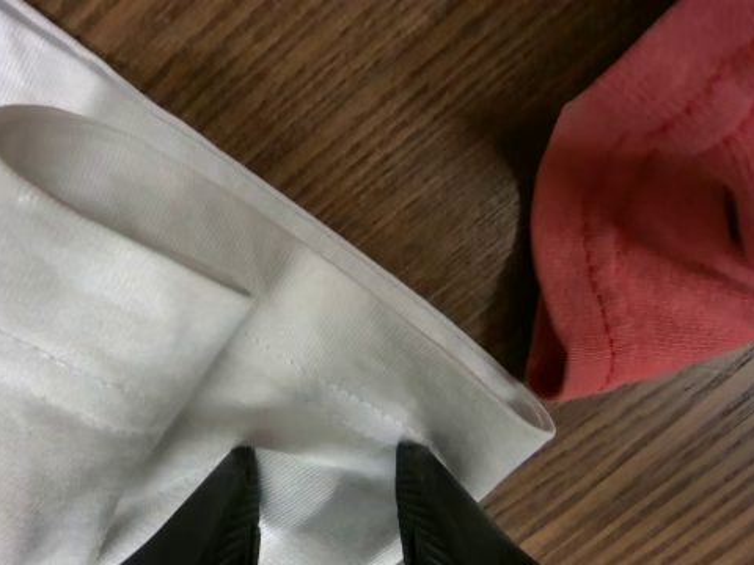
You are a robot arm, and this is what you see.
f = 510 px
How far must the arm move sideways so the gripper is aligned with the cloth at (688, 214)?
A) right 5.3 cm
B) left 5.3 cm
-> A
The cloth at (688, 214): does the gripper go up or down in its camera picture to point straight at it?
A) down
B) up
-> B
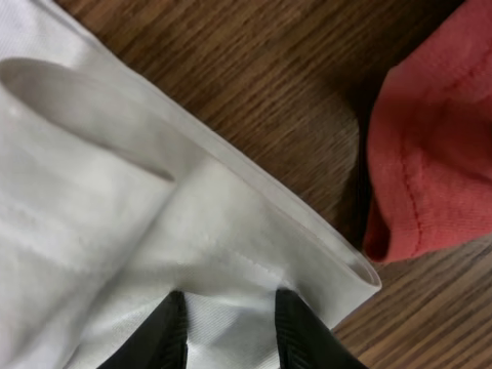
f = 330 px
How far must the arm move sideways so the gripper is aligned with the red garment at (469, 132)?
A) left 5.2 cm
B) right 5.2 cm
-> B
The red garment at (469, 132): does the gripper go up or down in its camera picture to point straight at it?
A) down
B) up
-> B
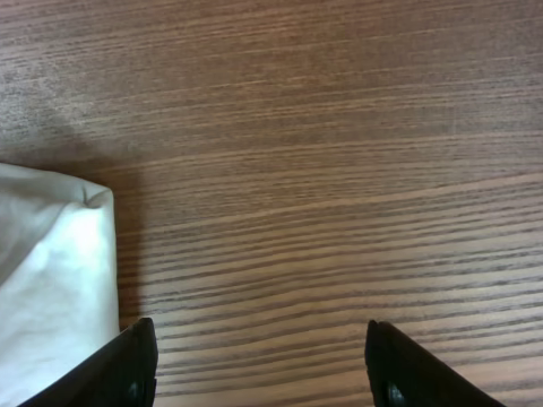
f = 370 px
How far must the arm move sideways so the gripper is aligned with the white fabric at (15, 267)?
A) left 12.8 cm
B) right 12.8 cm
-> A
